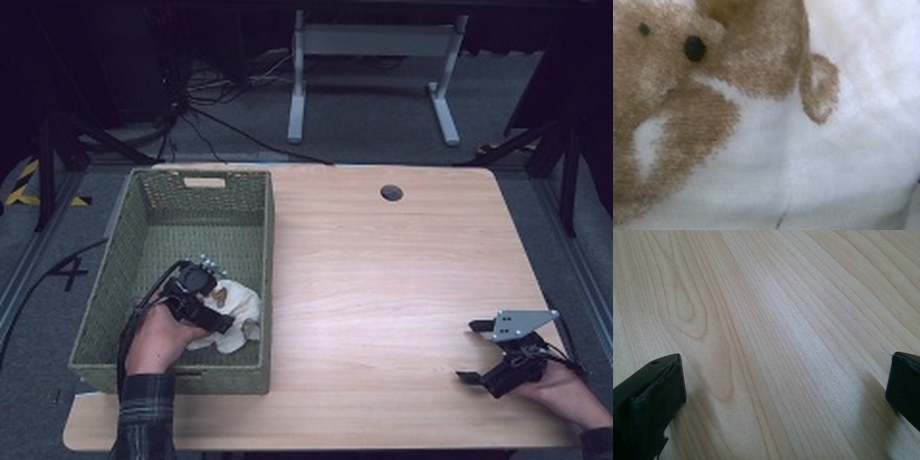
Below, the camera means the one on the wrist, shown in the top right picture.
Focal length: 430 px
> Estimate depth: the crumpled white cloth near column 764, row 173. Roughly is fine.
Estimated at 8 centimetres.
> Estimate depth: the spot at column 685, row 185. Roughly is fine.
Estimated at 7 centimetres.
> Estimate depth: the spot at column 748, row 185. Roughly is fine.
Estimated at 8 centimetres.
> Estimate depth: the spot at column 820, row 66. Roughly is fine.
Estimated at 9 centimetres.
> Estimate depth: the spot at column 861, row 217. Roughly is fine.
Estimated at 8 centimetres.
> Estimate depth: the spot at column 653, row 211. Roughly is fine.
Estimated at 7 centimetres.
